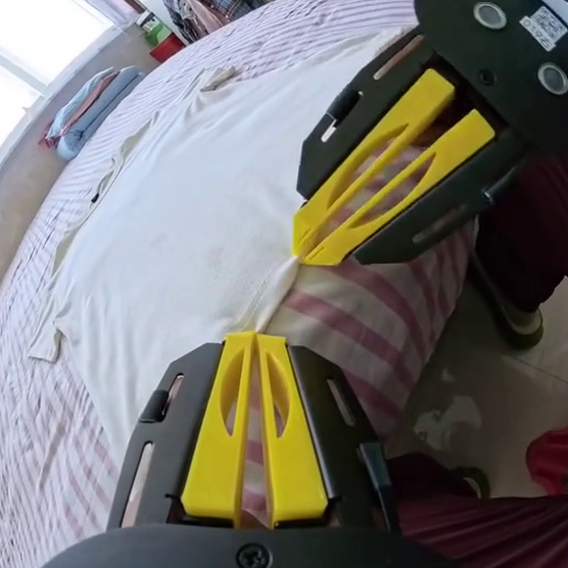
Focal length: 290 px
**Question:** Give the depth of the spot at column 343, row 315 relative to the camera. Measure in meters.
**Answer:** approx. 0.221 meters

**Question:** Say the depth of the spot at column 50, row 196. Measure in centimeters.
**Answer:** approx. 133.4 centimeters

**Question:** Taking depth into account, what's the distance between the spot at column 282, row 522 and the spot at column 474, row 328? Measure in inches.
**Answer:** approx. 34.3 inches

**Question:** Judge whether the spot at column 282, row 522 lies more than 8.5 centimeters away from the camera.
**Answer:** nope

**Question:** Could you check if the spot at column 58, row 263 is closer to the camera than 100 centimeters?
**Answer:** yep

